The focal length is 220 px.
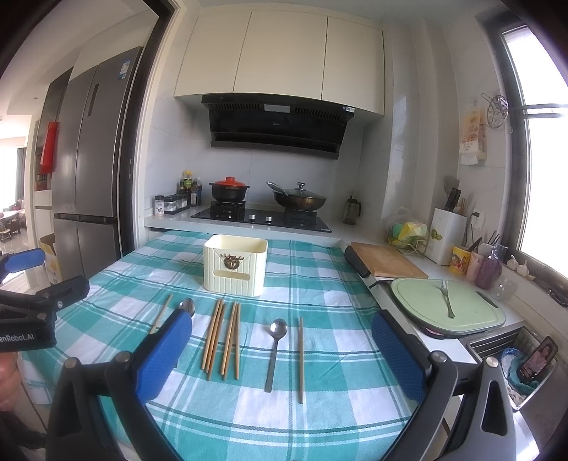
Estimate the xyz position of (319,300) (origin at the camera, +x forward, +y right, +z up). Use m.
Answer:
(0.580, 0.107, -0.150)

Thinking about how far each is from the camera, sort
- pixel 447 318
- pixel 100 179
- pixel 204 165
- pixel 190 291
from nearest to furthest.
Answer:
1. pixel 447 318
2. pixel 190 291
3. pixel 100 179
4. pixel 204 165

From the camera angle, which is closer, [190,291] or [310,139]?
[190,291]

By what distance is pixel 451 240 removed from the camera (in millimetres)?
761

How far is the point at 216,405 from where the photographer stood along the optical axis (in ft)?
0.803

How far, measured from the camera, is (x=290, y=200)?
1154 mm

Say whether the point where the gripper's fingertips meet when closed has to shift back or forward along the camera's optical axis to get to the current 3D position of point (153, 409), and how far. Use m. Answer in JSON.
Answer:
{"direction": "forward", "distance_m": 0.075}

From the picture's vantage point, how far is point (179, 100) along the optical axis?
3.436ft

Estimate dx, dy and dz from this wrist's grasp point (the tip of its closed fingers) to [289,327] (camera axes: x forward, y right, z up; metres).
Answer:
(0.329, 0.019, -0.144)

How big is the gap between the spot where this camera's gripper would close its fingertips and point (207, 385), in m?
0.262

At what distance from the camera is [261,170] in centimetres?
148.2

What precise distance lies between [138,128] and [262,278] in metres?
0.960

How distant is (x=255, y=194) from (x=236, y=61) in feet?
3.084

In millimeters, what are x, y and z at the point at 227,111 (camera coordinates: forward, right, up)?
(1160, -338, 846)

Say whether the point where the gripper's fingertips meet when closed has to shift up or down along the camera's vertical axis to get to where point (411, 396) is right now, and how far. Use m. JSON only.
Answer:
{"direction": "down", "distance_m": 0.024}

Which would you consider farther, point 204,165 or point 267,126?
point 204,165

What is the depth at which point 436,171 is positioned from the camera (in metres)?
0.820

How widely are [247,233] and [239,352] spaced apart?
2.313 ft

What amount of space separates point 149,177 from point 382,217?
1.270 meters

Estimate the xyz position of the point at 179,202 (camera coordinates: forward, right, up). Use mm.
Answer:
(1220, -617, 263)

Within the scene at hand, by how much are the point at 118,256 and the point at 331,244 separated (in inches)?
46.45

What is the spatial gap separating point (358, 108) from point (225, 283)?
1151 millimetres

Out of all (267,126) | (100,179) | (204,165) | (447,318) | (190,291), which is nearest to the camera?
(447,318)

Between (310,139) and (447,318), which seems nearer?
(447,318)

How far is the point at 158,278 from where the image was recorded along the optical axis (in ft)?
1.874

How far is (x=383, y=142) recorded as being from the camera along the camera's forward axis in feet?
3.431

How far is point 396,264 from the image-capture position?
2.258 feet
